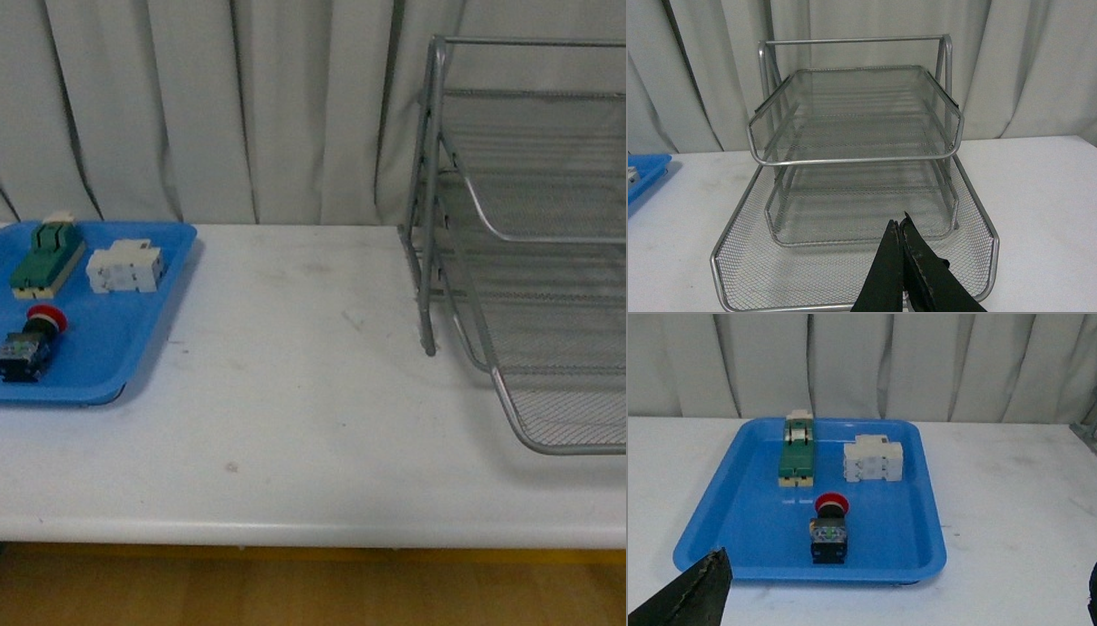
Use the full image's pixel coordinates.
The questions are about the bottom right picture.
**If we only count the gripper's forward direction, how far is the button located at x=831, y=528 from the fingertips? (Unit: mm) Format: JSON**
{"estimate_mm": 283}

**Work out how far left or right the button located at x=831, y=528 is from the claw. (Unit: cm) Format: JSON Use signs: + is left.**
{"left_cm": 4.0}

